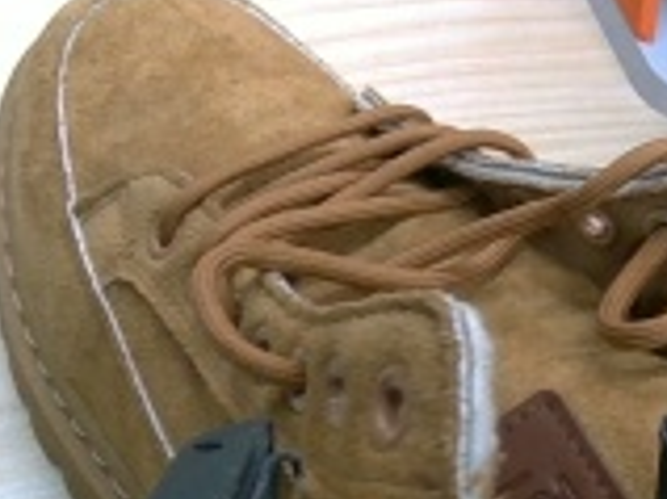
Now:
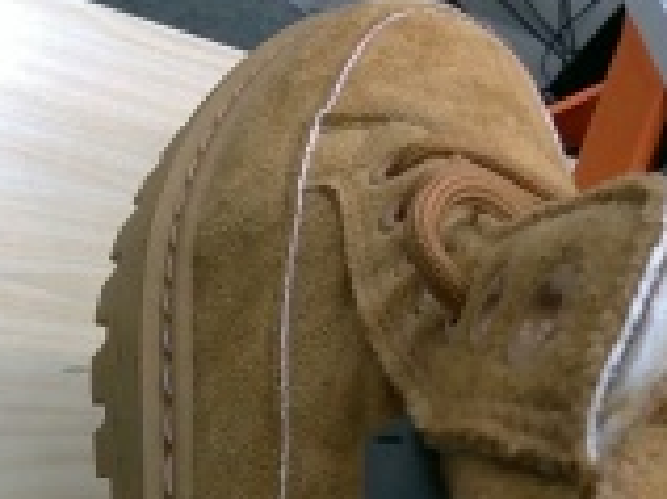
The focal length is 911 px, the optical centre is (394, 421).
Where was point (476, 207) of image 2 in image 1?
moved
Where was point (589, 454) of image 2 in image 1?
moved
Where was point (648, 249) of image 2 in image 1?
moved
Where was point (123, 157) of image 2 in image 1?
out of view
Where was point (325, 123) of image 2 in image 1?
moved
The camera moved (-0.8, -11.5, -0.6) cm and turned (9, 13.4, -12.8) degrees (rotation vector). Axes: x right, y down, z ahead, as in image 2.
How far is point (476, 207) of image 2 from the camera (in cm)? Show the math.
Match in image 1: it moved, so can't triangulate
Depth ≈ 15.5 cm
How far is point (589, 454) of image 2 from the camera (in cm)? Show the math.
Match in image 1: it moved, so can't triangulate
Depth ≈ 8.1 cm
